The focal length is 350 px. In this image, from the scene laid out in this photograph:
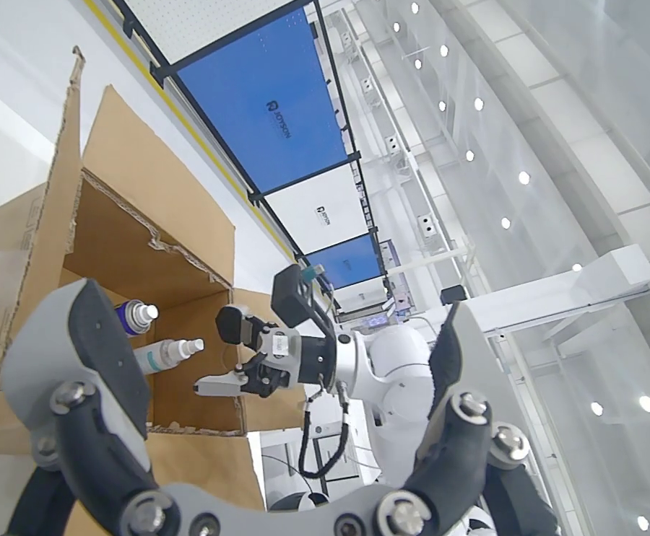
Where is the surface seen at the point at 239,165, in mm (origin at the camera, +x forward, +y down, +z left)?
(3143, -944, 782)

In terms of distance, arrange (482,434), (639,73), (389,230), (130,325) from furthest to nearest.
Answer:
(389,230) > (639,73) > (130,325) > (482,434)

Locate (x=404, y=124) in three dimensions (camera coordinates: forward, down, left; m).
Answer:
(6.885, -2.709, -1.471)

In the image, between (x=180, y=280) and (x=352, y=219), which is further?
(x=352, y=219)

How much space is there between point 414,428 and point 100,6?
8.406ft

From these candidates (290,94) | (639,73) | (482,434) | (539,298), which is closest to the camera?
(482,434)

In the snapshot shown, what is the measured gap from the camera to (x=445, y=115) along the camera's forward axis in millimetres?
6857

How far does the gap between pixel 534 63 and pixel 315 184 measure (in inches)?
153.88

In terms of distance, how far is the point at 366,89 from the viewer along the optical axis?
6.527 m

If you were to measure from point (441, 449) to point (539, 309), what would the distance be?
5847 mm

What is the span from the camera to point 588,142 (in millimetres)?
4750

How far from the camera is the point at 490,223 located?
258.85 inches

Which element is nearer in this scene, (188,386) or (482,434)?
(482,434)

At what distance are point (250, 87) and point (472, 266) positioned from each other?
5.375m

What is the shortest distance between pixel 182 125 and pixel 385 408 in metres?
2.614

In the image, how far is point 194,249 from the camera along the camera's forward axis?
46.7 centimetres

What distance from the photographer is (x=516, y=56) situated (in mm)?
5228

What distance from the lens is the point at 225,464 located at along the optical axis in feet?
1.206

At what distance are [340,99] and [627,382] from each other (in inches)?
207.93

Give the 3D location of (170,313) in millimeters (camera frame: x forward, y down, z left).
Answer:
(556, 77, 263)

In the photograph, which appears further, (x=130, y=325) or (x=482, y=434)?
(x=130, y=325)

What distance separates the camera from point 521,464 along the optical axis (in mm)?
82

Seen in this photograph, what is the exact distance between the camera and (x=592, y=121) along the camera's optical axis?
15.761 feet
